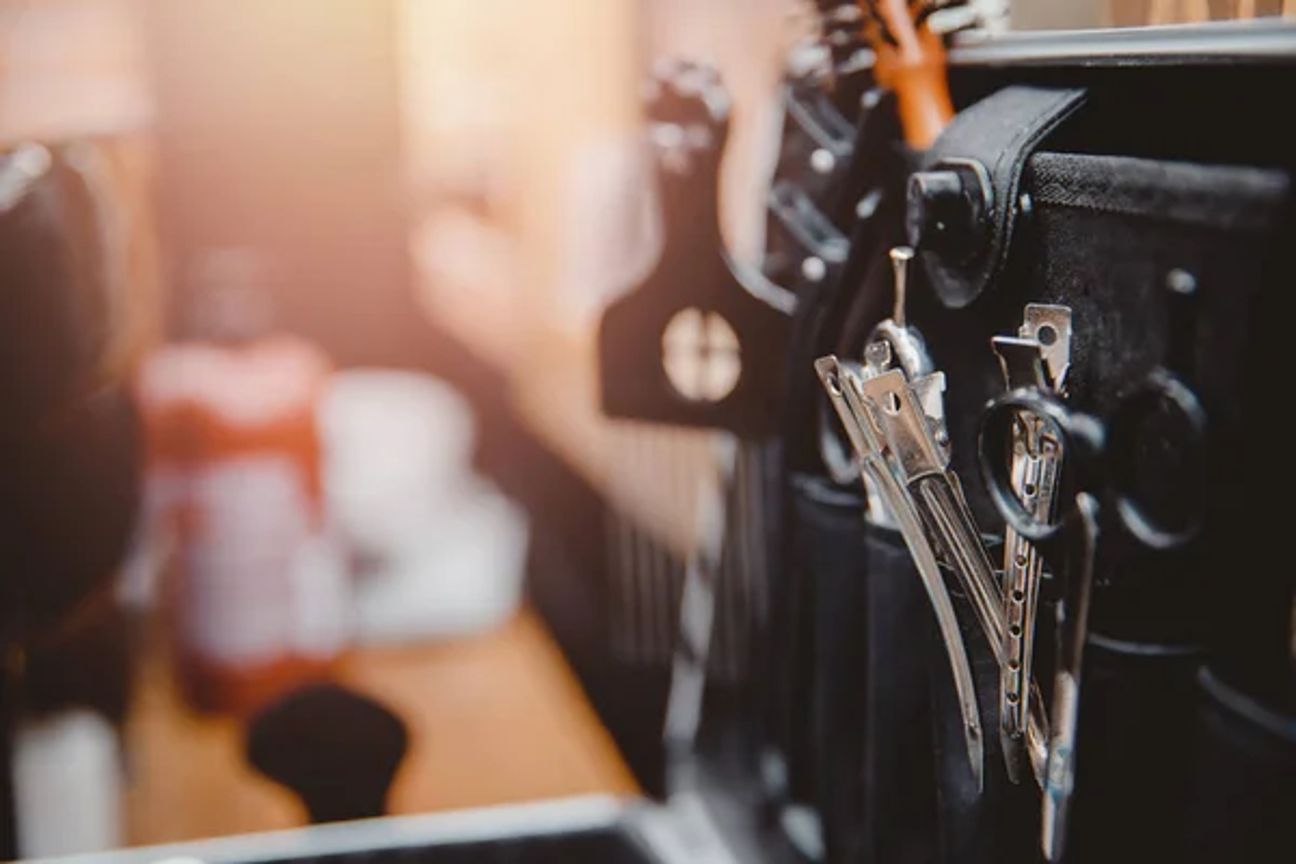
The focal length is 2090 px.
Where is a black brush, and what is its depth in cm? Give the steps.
Position in the image: (329, 750)
Edges: (251, 720), (394, 776)
Size in pixels = √((394 - 251)² + (776 - 720)²) = 154 px
True size ≈ 4.8 cm
Depth = focal length · true size / size in pixels = 2090 · 4.8 / 154 = 65.1 cm
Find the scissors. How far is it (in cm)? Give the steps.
Position in the image: (1100, 508)
Edges: (1044, 854), (1173, 271)
Size in pixels = √((1173 - 1044)² + (854 - 271)²) = 597 px
True size ≈ 11.5 cm
Depth = focal length · true size / size in pixels = 2090 · 11.5 / 597 = 40.3 cm
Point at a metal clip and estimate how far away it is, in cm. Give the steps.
Position in the image: (1040, 500)
Edges: (1009, 776), (1044, 305)
Size in pixels = √((1044 - 1009)² + (776 - 305)²) = 472 px
True size ≈ 9.6 cm
Depth = focal length · true size / size in pixels = 2090 · 9.6 / 472 = 42.5 cm
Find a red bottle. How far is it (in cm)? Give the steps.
Position in the image: (243, 504)
Edges: (221, 271), (260, 703)
Size in pixels = √((260 - 221)² + (703 - 271)²) = 434 px
True size ≈ 20.9 cm
Depth = focal length · true size / size in pixels = 2090 · 20.9 / 434 = 100.6 cm
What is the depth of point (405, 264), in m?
1.117
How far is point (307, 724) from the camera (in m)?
0.652
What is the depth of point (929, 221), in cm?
44.4
